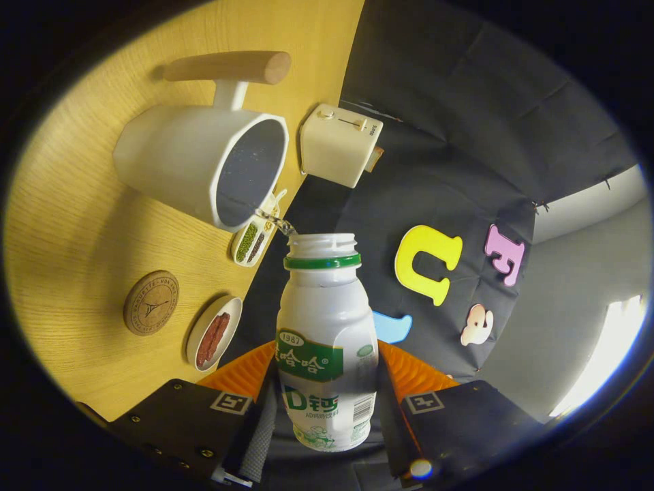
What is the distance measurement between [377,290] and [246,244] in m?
0.504

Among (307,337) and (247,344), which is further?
(247,344)

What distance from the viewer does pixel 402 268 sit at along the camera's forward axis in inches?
29.74

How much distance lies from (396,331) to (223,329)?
1.981 ft

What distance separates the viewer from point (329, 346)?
0.089m

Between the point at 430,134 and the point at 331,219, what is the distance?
2.080 feet

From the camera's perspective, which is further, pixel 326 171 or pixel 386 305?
pixel 386 305

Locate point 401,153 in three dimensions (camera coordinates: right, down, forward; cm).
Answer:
(29.3, -42.3, 78.3)

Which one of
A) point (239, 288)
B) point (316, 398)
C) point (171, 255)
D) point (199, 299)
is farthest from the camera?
point (239, 288)

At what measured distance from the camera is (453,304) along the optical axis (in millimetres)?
759

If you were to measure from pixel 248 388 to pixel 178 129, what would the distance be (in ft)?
0.499

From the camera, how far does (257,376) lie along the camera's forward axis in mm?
89

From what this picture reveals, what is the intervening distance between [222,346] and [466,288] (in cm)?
87.8

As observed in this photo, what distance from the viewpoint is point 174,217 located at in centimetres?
20.0

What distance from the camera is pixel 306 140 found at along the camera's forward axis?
16.38 inches

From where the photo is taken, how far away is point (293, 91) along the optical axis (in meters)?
0.293

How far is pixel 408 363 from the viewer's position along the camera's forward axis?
0.324ft

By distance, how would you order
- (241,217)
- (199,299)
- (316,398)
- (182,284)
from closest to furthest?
(316,398), (241,217), (182,284), (199,299)

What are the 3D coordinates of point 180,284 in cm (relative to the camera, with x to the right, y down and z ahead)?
(-19.8, 5.8, 25.2)

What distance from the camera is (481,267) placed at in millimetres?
778

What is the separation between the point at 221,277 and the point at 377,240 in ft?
1.749

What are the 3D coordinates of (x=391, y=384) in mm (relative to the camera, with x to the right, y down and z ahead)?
(30, 74, 83)

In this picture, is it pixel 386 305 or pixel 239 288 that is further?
pixel 386 305
